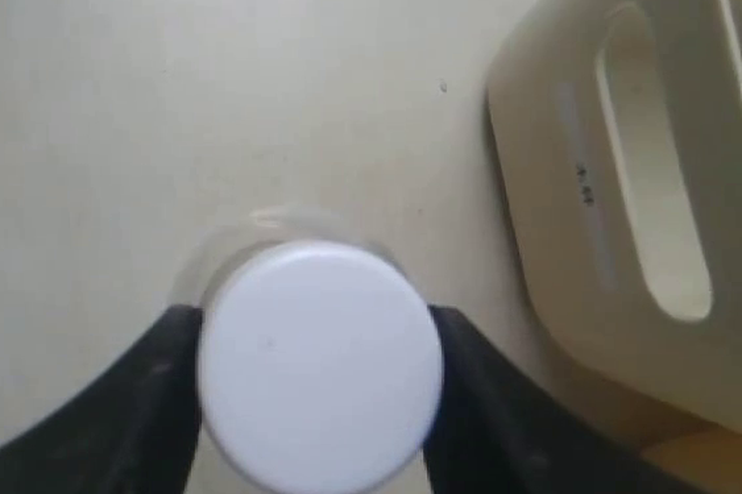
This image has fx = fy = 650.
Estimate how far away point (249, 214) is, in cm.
24.7
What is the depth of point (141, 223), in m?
0.241
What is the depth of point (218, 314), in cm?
9.2
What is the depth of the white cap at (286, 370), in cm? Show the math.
Physical span: about 3.5 cm
Edge pixels: (198, 370), (443, 370)
Apparent span = 443 - 198 = 245 px
Depth = focal length * physical span / apparent span = 650 * 3.5 / 245 = 9.3 cm
